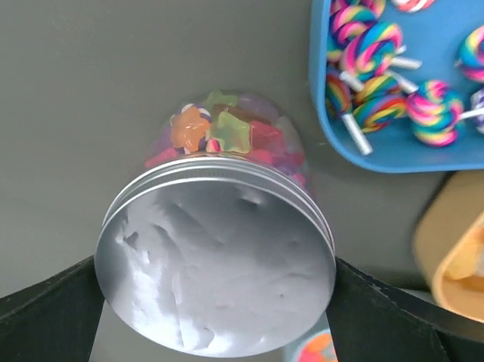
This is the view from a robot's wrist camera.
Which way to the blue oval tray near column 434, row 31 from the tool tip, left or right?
right
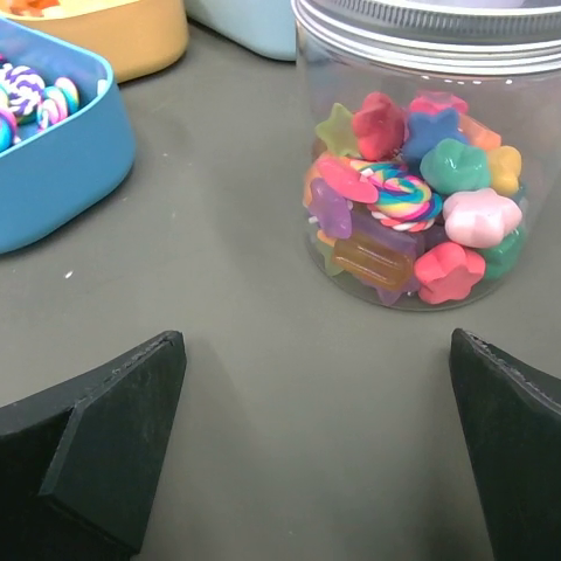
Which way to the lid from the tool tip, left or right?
right
